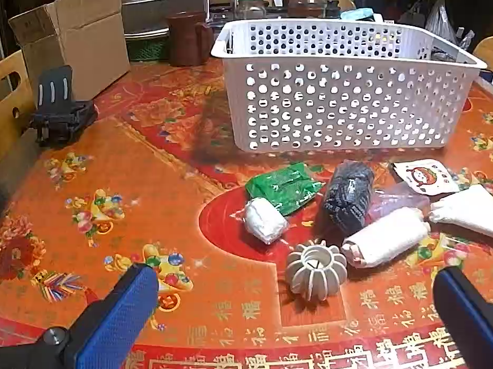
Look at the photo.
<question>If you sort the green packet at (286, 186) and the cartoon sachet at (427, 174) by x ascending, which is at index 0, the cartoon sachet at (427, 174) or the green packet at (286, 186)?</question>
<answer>The green packet</answer>
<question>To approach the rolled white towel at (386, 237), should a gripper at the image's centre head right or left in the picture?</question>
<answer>Right</answer>
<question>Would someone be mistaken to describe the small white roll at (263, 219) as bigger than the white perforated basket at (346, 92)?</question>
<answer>Yes</answer>
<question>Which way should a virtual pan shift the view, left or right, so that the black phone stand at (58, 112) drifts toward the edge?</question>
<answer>Right</answer>
